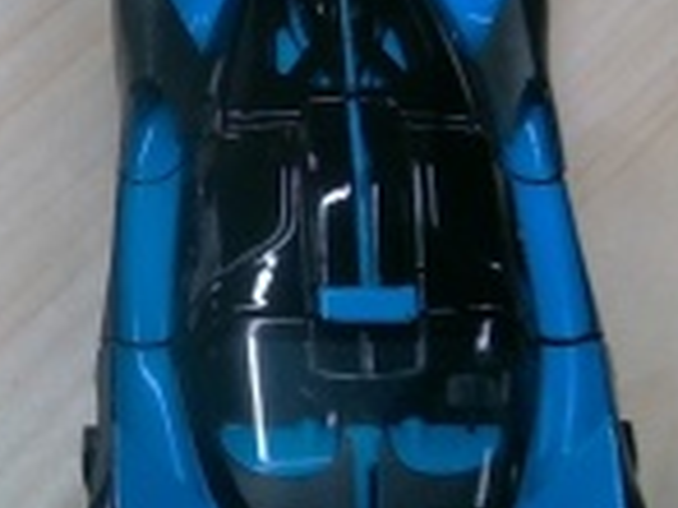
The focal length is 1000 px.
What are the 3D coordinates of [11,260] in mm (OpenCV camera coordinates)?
(-51, 1, 152)

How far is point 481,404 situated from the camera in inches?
4.78

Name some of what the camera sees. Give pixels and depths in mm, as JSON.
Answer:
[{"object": "blue toy car", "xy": [348, 367], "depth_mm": 120}]

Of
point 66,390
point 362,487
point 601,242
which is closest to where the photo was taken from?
point 362,487

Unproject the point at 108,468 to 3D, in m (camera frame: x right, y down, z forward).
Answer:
(-0.027, 0.025, 0.116)

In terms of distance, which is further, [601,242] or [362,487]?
[601,242]

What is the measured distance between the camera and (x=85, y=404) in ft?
0.469

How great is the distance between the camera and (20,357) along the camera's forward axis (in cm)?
14.5

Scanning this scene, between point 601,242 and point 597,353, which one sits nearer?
point 597,353

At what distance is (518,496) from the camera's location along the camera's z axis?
0.387 ft

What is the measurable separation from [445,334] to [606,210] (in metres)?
0.057

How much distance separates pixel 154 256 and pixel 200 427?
0.074 ft

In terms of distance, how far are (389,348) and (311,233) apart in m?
0.017

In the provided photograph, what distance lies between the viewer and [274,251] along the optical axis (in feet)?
0.407

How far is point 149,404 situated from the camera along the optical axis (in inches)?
4.62

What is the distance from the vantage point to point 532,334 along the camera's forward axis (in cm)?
12.6

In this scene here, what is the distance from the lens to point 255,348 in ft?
0.395

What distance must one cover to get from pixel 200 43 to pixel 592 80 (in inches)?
3.11
